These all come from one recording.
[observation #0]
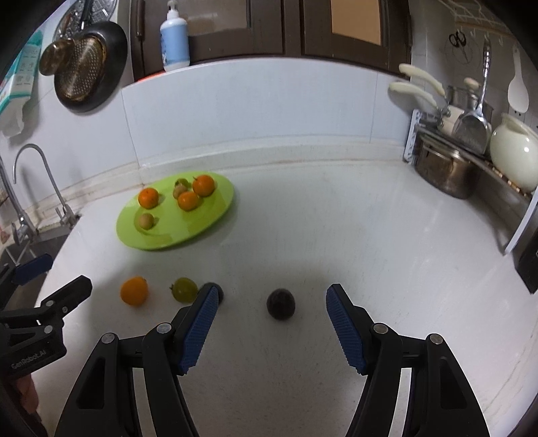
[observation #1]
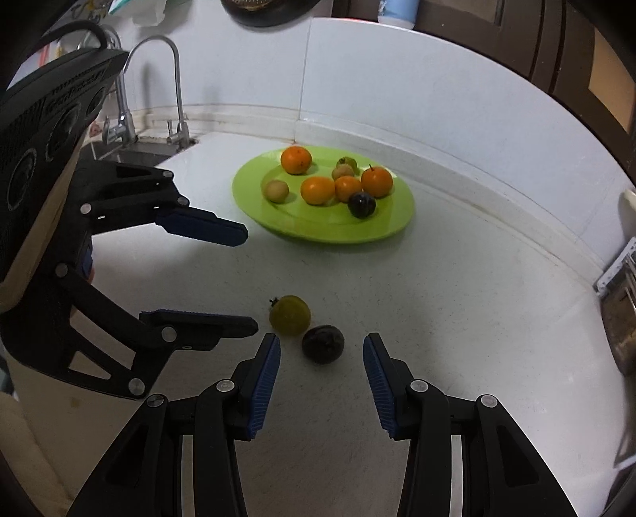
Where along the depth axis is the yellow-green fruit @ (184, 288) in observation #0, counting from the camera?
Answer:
The yellow-green fruit @ (184, 288) in observation #0 lies at roughly 194 millimetres from the camera.
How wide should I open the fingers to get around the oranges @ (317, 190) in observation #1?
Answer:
A grasp on the oranges @ (317, 190) in observation #1 requires a jaw opening of about 37 millimetres.
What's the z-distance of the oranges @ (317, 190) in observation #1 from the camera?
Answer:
The distance from the camera to the oranges @ (317, 190) in observation #1 comes out to 248 millimetres.
